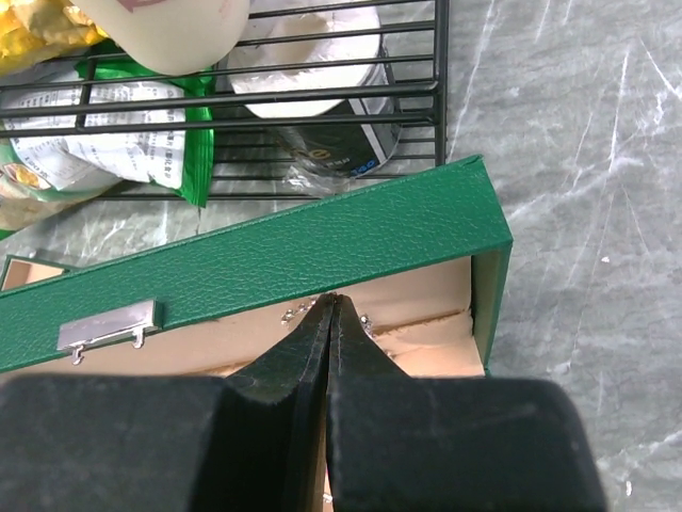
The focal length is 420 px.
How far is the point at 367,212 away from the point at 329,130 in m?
0.151

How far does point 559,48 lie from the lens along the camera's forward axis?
0.338 meters

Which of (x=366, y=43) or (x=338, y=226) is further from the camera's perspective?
(x=366, y=43)

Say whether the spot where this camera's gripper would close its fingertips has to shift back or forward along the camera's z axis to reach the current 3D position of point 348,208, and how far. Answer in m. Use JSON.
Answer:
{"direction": "back", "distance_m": 0.028}

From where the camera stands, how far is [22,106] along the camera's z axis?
0.928ft

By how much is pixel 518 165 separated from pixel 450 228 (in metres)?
0.249

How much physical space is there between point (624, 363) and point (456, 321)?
0.523 feet

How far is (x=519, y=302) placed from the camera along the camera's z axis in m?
0.310

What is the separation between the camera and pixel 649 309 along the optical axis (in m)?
0.291

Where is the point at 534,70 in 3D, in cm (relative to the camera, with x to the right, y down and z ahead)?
(15.1, -14.9, 33.9)

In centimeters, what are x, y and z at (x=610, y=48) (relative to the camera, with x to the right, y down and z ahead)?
(20.8, -16.3, 33.0)

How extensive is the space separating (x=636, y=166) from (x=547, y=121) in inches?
2.89

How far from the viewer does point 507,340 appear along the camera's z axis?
1.007 feet

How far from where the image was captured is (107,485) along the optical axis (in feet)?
0.096

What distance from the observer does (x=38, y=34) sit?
232 mm

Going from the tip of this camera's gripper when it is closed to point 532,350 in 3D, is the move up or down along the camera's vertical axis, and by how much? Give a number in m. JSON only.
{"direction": "down", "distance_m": 0.052}

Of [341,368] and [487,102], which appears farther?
[487,102]

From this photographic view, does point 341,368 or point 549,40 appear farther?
point 549,40

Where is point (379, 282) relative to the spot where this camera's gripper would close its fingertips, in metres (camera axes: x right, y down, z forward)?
(0.018, -0.007, 0.020)

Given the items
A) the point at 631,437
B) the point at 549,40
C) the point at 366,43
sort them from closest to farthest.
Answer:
the point at 366,43 → the point at 631,437 → the point at 549,40

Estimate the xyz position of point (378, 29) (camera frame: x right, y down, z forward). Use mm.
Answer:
(16, -124, 231)

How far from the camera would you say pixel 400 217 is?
11.6 centimetres

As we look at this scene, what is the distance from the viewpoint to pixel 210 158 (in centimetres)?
29.1

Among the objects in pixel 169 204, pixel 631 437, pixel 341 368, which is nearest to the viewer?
pixel 341 368

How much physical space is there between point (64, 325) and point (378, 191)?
10.0 centimetres

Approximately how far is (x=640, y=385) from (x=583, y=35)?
0.272 m

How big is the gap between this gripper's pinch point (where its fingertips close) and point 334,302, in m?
0.014
